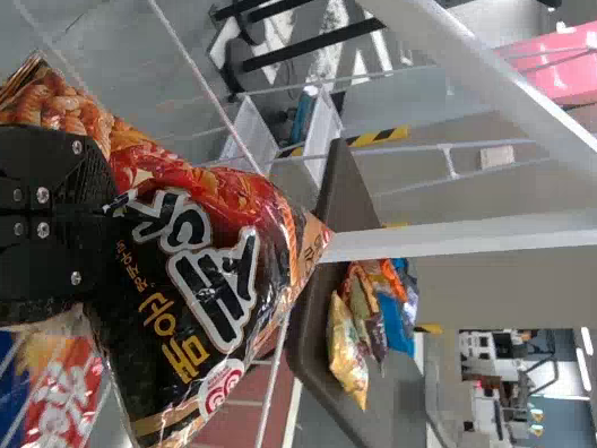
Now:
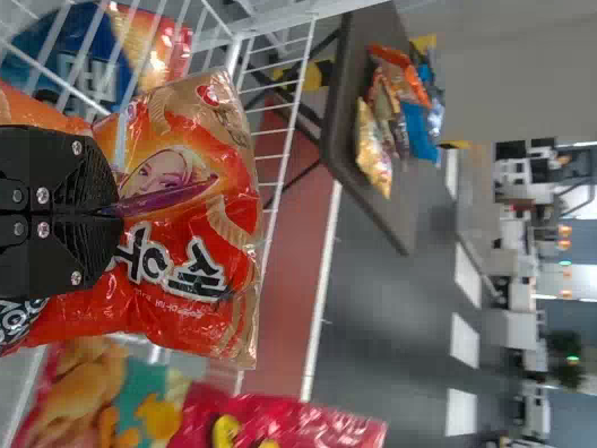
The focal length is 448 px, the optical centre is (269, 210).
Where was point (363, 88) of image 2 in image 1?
[338, 282]
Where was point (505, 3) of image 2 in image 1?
[471, 198]
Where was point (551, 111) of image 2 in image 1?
[521, 301]
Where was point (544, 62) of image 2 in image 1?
[511, 255]
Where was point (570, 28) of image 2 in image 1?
hidden
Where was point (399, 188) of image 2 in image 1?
[376, 394]
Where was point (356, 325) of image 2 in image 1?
out of view
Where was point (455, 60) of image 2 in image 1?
hidden
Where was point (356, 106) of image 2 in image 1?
[330, 302]
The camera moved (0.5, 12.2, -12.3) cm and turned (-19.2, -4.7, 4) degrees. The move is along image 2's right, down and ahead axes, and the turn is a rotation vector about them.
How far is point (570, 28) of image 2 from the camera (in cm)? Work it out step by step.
Same point in image 1: hidden, so can't triangulate
Depth ≈ 167.4 cm
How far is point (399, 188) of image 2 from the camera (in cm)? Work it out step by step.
Same point in image 1: (376, 394)
Lens distortion: small
Corrected for the turn = (376, 394) rotated by (19.2, 4.7, -4) degrees = (414, 228)
Disparity in y = 228 - 188 = 40 px
Pixels from centre = 228 - 210 = 18 px
Depth = (focal length · move down - pixels from centre · move ahead) / disparity = (448 · 12.2 - 18 · (-12.3)) / 40 = (5465.6 - (-221.4)) / 40 = 5687 / 40 = 142.2 cm
